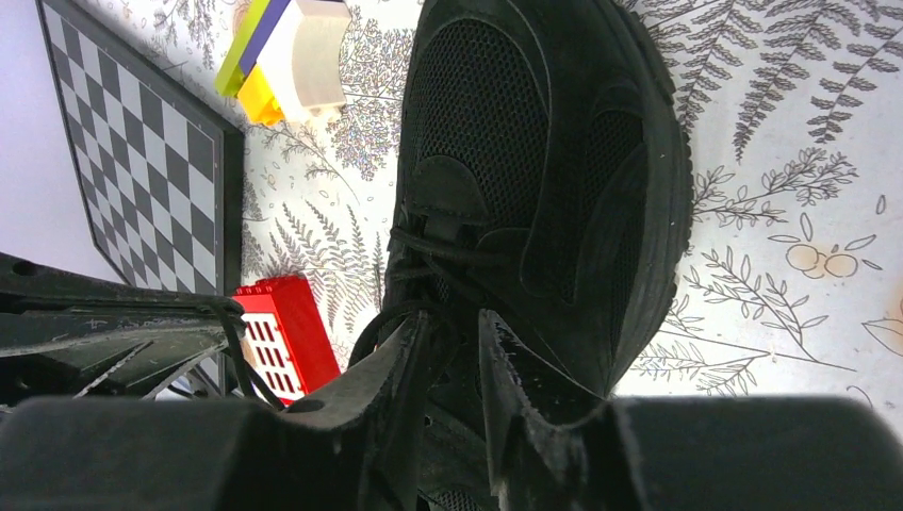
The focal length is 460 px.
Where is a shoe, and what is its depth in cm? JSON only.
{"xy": [540, 228], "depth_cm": 13.9}
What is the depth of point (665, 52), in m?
0.159
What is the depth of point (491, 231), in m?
0.141
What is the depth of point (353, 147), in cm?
26.9
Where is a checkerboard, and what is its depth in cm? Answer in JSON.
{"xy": [158, 157], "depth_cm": 38.6}
